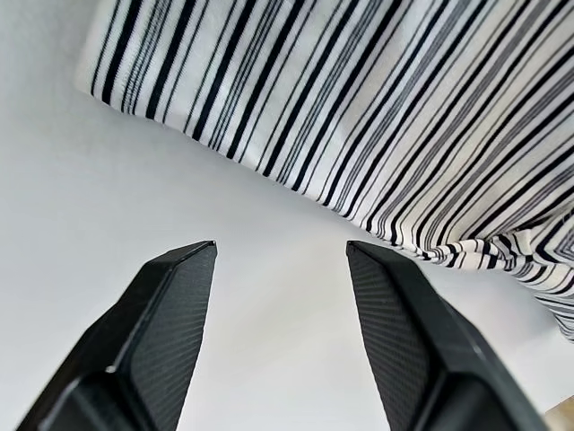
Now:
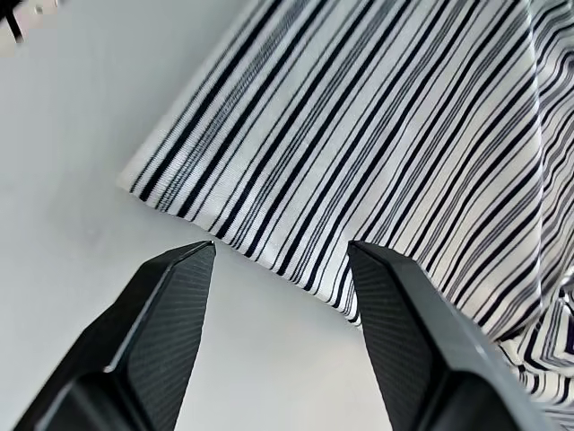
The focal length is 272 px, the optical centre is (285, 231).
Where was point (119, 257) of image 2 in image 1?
[92, 69]
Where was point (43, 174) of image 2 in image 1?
out of view
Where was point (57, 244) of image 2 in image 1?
[28, 50]
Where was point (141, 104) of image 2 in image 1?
out of view
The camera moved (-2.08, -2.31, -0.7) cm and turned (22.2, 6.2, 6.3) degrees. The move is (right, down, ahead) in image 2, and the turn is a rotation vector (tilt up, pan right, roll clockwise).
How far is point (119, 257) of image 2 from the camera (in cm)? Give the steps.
In image 1: (92, 69)
Lens distortion: small
Without the rotation = (92, 69) rotated by (-22.2, -6.2, -6.3) degrees = (62, 204)
Disparity in x = 62 - 119 = -57 px
Pixels from centre = 62 - 285 = -223 px
Depth = (focal length * move right - pixels from centre * move ahead) / disparity = (272 * (-2.08) - (-223) * (-0.7)) / (-57) = (-565.76 - 156.1) / (-57) = -721.86 / (-57) = 12.7 cm
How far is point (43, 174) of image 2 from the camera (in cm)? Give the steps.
In image 1: out of view, so can't triangulate
Estimated depth ≈ 11.4 cm
